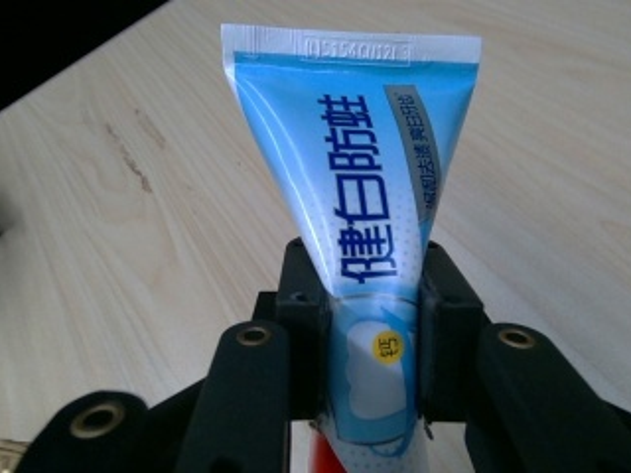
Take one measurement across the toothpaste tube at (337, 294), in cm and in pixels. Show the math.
Actual size ≈ 8.3 cm
Edges: (330, 441), (351, 34)
Apparent size = √((351 - 330)² + (441 - 34)²) = 408 px
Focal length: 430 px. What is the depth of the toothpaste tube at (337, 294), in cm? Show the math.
Distance from the camera = focal length · actual size / apparent size = 430 · 8.3 / 408 = 8.7 cm
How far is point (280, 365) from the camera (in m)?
0.062
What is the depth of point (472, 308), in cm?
7.3
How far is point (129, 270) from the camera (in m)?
0.242
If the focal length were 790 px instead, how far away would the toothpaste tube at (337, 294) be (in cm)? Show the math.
Distance from the camera = focal length · actual size / apparent size = 790 · 8.3 / 408 = 16.1 cm
